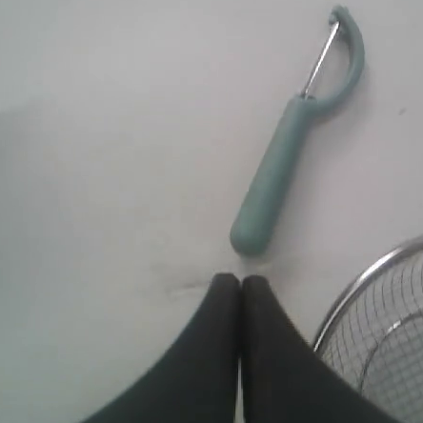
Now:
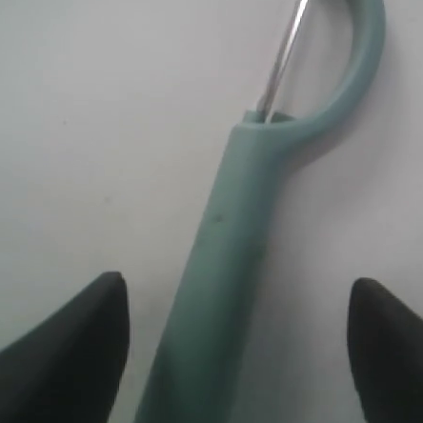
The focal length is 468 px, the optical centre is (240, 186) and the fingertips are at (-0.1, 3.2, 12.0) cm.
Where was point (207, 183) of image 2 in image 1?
[271, 124]
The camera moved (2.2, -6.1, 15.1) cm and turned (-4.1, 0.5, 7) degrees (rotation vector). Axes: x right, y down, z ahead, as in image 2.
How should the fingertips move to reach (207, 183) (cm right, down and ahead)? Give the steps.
In image 1: (271, 124)
Lens distortion: small
Corrected for the turn = (271, 124) rotated by (4.1, -0.5, -7) degrees = (257, 87)
Parallax in y = 87 - 183 = -96 px
Pixels from centre = 87 - 186 = -99 px
Depth = (focal length * move down - pixels from centre * move ahead) / parallax = (468 * (-6.1) - (-99) * 15.1) / (-96) = (-2854.8 - (-1494.9)) / (-96) = -1359.9 / (-96) = 14.2 cm
Right of the camera = (x - centre x) * depth / focal length = (207 - 240) * 14.2 / 468 = -1.0 cm
Down from the camera = (y - centre y) * depth / focal length = (183 - 186) * 14.2 / 468 = -0.1 cm
From the fingertips = (right, down, depth) - fingertips = (-1.0, -0.1, 14.2) - (-0.1, 3.2, 12.0) = (-0.9, -3.3, 2.2) cm
If I closed now, would that point be between the fingertips? no
